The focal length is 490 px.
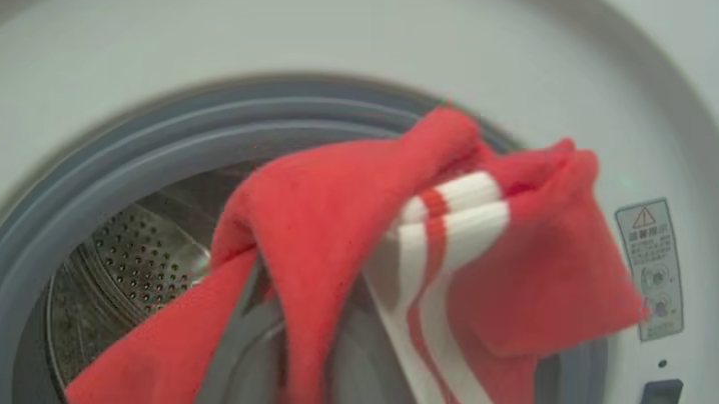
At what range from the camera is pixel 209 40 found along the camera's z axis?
194 mm

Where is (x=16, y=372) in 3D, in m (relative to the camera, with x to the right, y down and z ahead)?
(-0.168, 0.084, 0.225)

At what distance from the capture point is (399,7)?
0.662 ft

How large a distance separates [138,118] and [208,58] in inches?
1.53

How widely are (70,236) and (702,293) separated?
31.6 centimetres

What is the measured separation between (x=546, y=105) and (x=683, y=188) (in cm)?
8.6

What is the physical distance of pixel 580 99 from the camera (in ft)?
0.74

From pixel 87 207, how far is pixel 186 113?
0.195 ft

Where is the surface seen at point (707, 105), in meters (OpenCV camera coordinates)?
(0.148, -0.041, 0.220)

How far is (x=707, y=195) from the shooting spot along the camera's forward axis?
24.8cm

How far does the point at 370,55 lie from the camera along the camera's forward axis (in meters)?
0.21

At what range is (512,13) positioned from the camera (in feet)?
0.68

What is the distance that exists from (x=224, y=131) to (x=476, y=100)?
0.11 meters

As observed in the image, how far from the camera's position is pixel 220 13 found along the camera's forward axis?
0.19 meters

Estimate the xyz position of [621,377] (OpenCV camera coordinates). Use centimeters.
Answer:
(14.5, 9.8, 28.4)

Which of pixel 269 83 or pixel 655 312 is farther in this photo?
pixel 655 312

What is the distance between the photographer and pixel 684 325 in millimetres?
279

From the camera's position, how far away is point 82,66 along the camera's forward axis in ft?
0.62

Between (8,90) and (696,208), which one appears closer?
(8,90)

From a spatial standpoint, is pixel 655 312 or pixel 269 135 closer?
pixel 269 135
